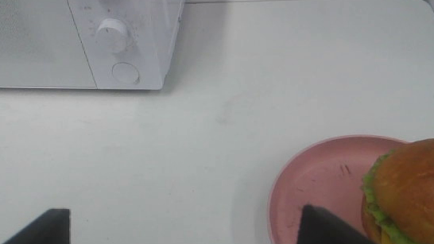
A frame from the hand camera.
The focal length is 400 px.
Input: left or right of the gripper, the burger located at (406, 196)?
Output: From what I can see, right.
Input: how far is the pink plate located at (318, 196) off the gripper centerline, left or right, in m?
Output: Probably 0.145m to the right.
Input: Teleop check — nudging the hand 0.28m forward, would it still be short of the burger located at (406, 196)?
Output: No.
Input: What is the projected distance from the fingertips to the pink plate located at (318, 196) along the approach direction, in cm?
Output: Roughly 25.7cm ahead of the tips.
